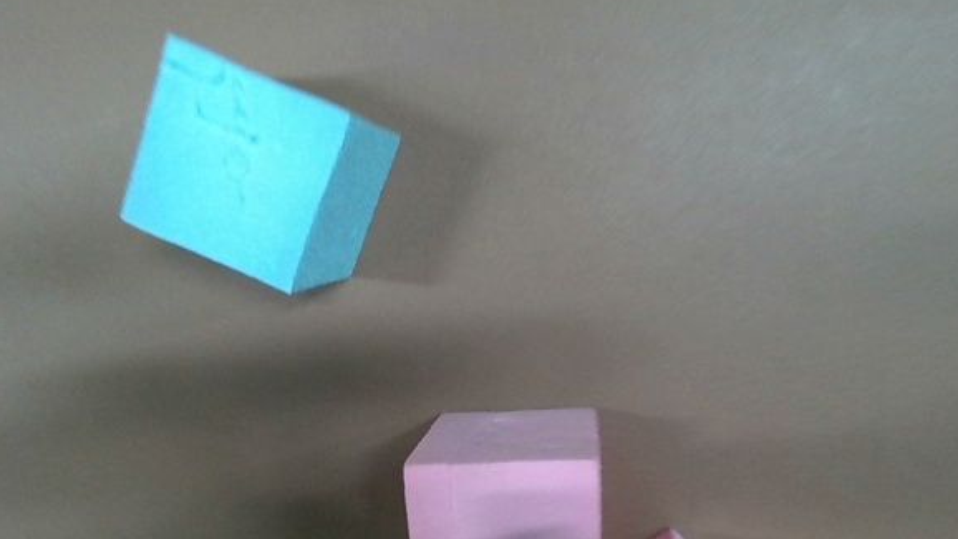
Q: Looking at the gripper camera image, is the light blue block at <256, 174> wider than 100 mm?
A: No.
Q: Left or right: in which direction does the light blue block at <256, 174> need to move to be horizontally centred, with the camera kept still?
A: Right.
